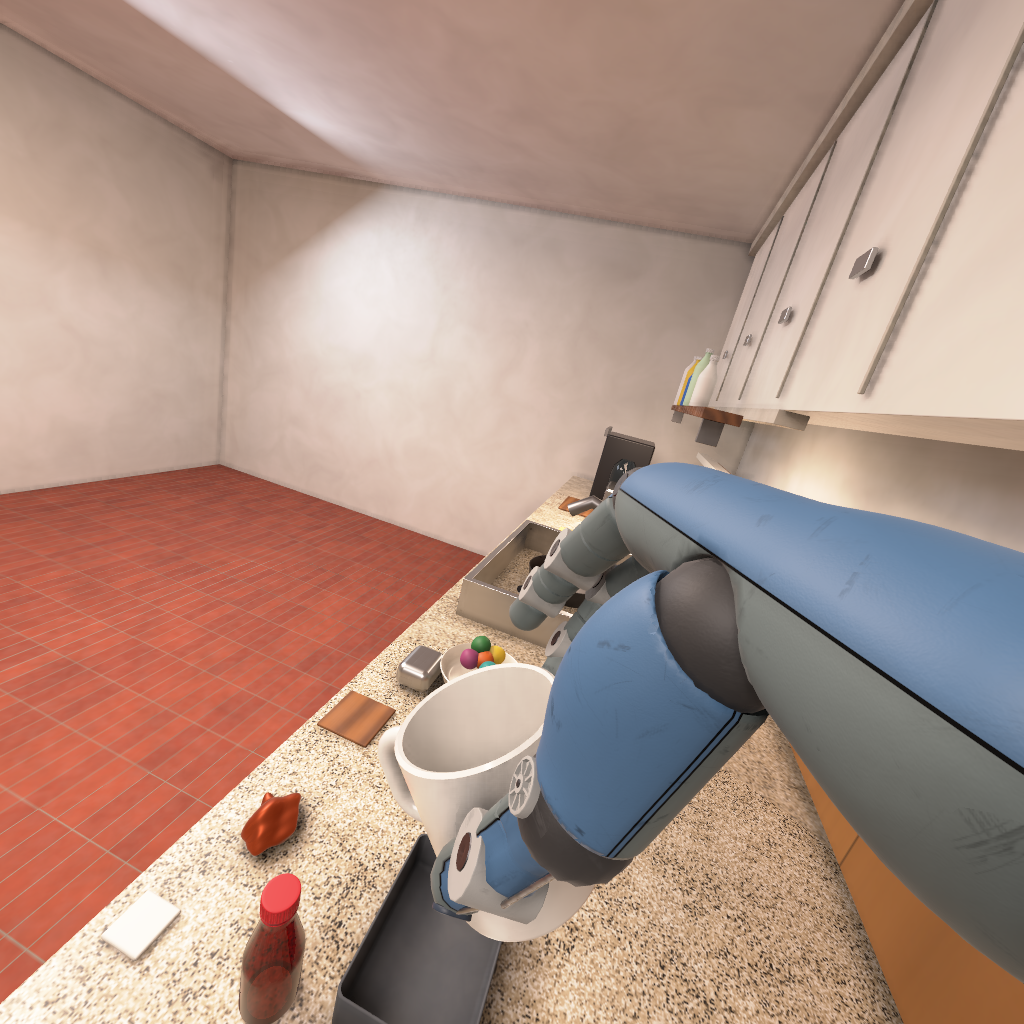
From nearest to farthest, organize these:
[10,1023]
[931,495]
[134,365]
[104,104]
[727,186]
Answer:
[10,1023], [931,495], [727,186], [104,104], [134,365]

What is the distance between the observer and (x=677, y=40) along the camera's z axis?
1.446 meters

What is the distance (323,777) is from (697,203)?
309.9 centimetres

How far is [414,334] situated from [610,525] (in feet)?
12.574

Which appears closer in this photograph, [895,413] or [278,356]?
[895,413]

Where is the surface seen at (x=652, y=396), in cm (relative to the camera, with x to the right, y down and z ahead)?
(100.8, -82.9, 325.3)

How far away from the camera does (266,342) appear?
13.364ft

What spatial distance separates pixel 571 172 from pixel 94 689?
3346 millimetres

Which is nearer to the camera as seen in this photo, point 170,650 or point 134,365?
point 170,650

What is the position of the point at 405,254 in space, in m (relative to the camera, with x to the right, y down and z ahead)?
(-0.831, -2.009, 3.536)

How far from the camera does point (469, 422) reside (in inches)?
145.36

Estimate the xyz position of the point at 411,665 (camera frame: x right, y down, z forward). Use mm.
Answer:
(-204, 311, 920)

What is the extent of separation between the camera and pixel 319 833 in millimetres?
624

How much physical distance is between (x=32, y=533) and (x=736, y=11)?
4059 millimetres

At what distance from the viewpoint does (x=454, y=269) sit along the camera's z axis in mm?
3454

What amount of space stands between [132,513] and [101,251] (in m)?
1.819

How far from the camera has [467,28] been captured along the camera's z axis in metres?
1.621

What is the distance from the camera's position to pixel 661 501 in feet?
0.492

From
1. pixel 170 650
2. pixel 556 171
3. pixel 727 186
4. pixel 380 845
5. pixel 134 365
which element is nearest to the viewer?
pixel 380 845

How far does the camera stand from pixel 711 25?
1360 mm

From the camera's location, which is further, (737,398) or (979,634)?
(737,398)

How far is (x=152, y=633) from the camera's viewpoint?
2.150 meters

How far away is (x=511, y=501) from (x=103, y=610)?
8.442 ft
